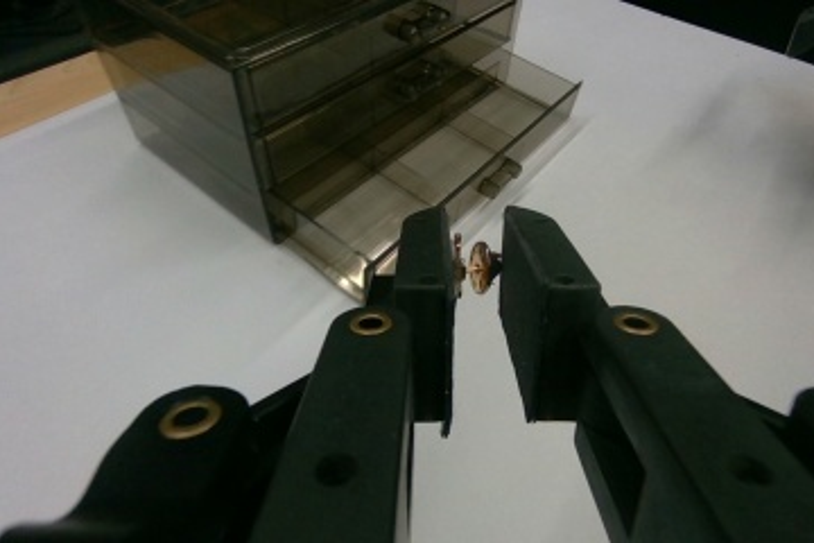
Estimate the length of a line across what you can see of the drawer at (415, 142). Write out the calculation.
Actual size ≈ 8.9 cm
Opposite edges: (371, 82), (467, 211)
Size in pixels = √((467 - 371)² + (211 - 82)²) = 161 px
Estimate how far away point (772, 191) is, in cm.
33.8
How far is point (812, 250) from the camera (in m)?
0.30
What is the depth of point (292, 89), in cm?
22.4
